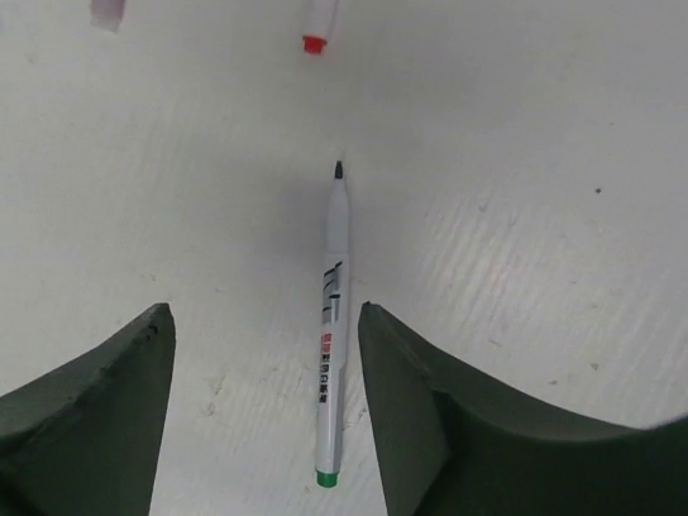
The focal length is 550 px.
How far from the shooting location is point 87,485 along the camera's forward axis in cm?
7.5

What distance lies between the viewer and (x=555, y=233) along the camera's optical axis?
0.22 metres

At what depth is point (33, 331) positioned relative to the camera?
0.773ft

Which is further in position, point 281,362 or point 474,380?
point 281,362

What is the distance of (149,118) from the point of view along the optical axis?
8.63 inches

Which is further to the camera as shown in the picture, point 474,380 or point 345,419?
point 345,419

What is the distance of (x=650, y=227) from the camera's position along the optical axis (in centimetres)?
21.7

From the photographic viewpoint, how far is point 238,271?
227 mm

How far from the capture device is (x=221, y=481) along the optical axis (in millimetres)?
241

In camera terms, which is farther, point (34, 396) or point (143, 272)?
point (143, 272)

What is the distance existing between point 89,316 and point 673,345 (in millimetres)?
238

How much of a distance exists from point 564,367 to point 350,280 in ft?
0.29

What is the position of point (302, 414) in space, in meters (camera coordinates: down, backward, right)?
(0.067, -0.235, -0.018)

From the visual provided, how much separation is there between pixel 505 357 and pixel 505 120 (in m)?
0.09

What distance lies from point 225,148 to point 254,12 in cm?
5.5

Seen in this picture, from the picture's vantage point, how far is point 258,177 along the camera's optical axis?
0.22 metres

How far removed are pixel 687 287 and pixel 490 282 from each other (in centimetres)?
7.0

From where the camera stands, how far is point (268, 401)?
0.23m

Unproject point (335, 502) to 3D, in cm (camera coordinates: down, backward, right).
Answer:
(10.6, -24.0, -0.4)

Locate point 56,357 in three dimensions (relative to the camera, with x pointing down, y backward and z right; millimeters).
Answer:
(46, -237, -133)

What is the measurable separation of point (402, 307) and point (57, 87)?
17.3 centimetres
